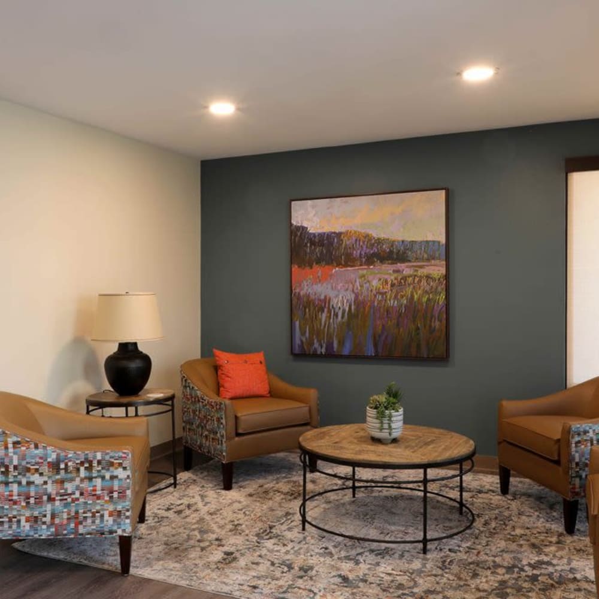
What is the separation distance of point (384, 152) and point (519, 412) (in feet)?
7.46

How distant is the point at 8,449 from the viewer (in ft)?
9.78

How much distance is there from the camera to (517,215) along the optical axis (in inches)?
193

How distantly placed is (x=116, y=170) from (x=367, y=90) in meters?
2.09

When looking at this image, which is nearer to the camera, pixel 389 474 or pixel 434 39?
pixel 434 39

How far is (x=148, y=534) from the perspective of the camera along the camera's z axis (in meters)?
3.63

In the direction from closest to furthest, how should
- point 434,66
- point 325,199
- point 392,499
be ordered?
point 434,66, point 392,499, point 325,199

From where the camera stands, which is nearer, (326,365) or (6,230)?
(6,230)

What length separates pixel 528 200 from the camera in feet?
16.0

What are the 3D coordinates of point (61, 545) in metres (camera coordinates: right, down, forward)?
(-1.24, 1.28, 3.45)

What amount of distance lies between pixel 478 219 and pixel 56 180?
3044 mm

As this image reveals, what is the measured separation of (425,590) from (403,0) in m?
2.51

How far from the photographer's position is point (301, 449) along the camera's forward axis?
361cm

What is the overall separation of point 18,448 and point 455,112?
3357 millimetres

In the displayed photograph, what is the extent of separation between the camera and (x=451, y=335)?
5.08 metres

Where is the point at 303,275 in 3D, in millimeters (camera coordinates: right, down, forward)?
(38, -198, 5543)

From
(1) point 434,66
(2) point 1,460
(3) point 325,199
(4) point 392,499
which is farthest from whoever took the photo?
(3) point 325,199

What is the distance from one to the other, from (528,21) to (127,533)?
2947 mm

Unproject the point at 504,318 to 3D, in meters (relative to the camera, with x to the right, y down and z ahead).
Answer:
(1.52, 0.14, 4.93)

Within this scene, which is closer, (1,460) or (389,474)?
(1,460)

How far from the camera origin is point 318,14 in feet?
9.29

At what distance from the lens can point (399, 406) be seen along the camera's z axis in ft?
12.1

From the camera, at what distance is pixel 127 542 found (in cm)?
311
